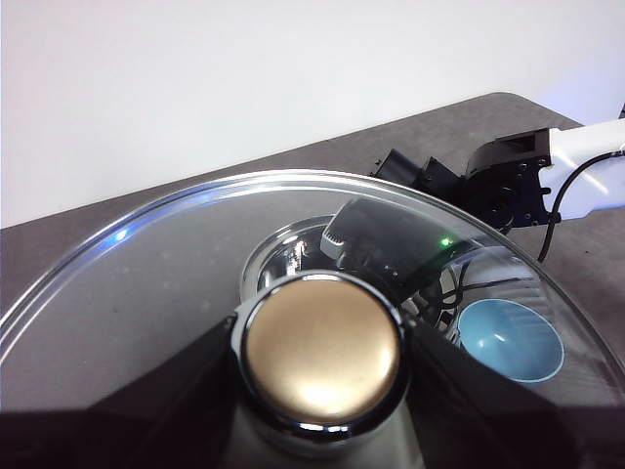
Compute the depth of the spot at pixel [10, 26] in camera coordinates. Use centimeters. Tell me briefly.
=> Depth: 61.8 centimetres.
From the camera, how far is the spot at pixel [284, 293], in centimeters? Tell me briefly.
=> 10.9 centimetres from the camera.
Give me the range from the camera to the spot at pixel [18, 348]. Use centimeters. Tell me briefly.
=> Approximately 15.6 centimetres.
For this image, determine the depth of the spot at pixel [83, 327]. Use centimeters. Answer in a sentence.
=> It's about 16.4 centimetres away.
Estimate the camera's range to the spot at pixel [548, 100]. Use centimeters. Tell me briefly.
=> Around 131.5 centimetres.
The spot at pixel [284, 293] from the spot at pixel [548, 100], distance, in centimeters? Tell me briefly.
=> Around 144.5 centimetres, point to point.
So how far away from us is the spot at pixel [170, 131] in this picture, in centimeters? Tell me briefly.
=> 82.8 centimetres from the camera.
Estimate how far the spot at pixel [170, 131] lies from the spot at pixel [18, 348] in the physical scene. Use centimeters. Tell me briefly.
=> Roughly 73.1 centimetres in a straight line.
